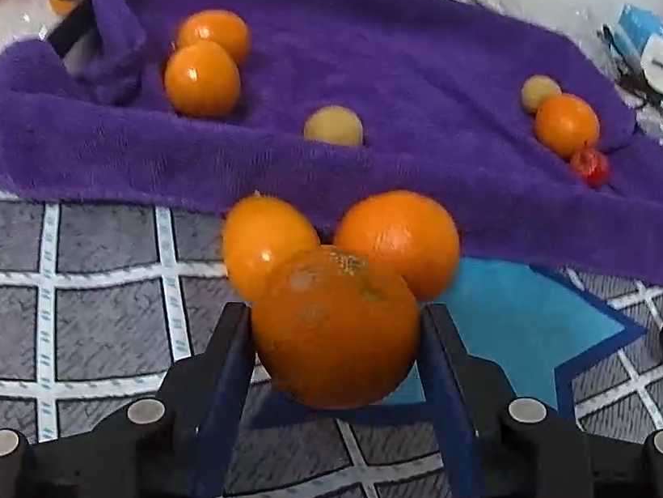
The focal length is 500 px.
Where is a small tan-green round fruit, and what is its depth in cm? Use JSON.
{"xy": [335, 126], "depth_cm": 19.9}
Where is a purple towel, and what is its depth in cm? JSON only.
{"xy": [430, 71], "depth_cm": 29.6}
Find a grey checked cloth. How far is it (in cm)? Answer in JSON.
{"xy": [61, 316], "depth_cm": 13.2}
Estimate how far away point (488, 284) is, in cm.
18.7
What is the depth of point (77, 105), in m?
0.146
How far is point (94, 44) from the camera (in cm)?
21.5
